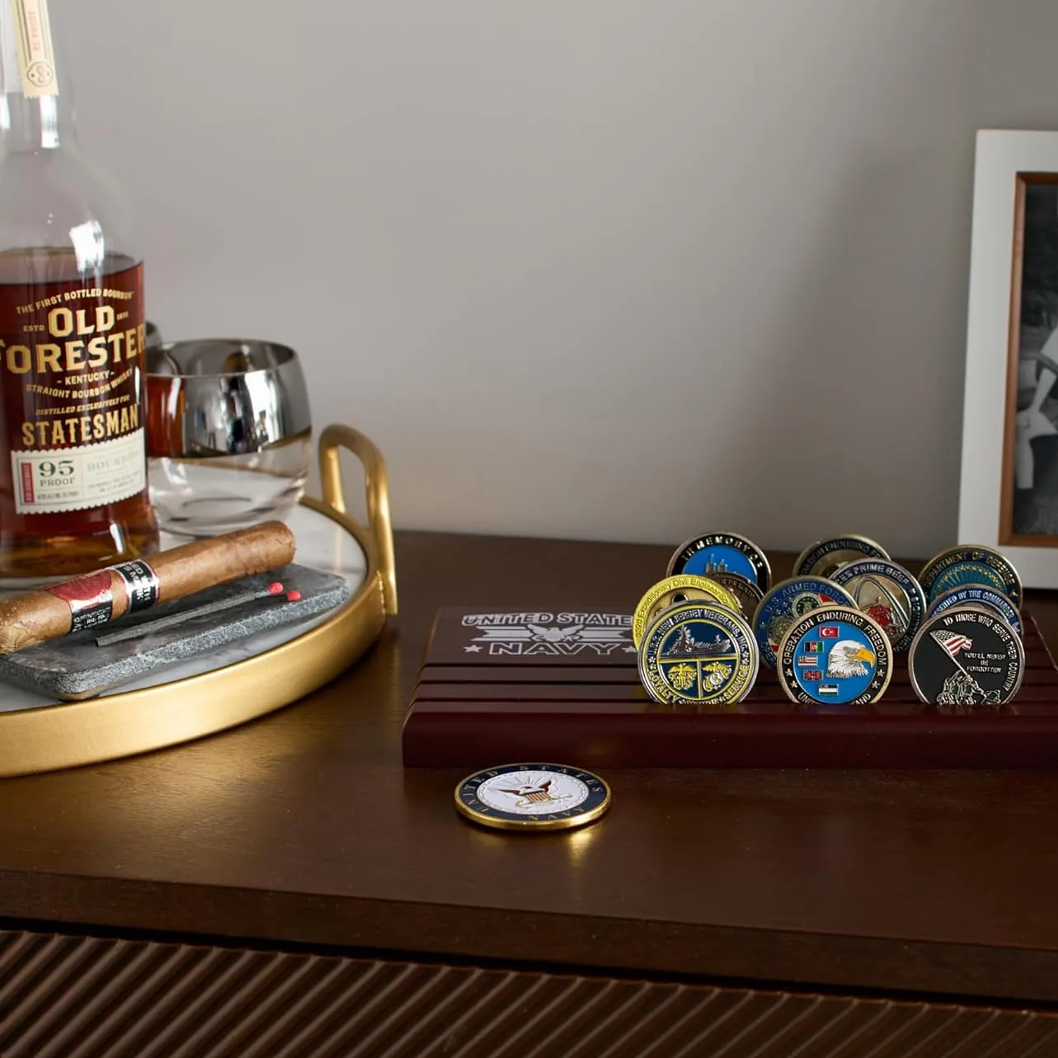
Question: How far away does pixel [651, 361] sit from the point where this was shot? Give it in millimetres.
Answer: Maybe 1153 millimetres.

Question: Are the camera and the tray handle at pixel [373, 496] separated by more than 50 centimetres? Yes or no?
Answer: Yes

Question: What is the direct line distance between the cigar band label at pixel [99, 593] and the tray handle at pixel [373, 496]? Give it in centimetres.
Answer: Best guess: 15.3 centimetres.

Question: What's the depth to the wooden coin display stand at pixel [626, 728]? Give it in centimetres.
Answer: 92.0 centimetres.

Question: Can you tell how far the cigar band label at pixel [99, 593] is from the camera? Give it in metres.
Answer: Roughly 0.950 metres from the viewpoint.

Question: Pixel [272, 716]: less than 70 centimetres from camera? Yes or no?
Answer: No

